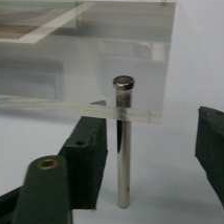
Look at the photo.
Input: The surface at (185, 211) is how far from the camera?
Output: 0.115 m
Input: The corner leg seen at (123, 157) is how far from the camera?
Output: 0.086 m
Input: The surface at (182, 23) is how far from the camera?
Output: 0.233 m
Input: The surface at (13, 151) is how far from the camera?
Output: 0.151 m
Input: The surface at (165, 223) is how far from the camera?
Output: 0.113 m
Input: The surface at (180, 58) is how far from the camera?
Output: 0.197 m
